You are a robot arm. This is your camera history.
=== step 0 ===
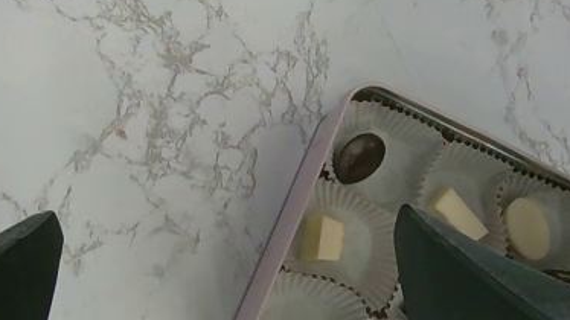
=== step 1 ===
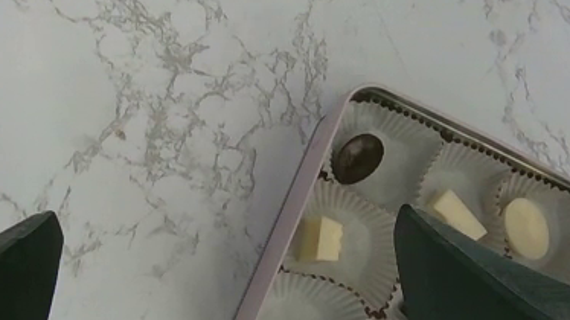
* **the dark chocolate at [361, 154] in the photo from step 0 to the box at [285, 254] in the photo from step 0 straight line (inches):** 4
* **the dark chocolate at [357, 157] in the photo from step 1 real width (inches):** 1
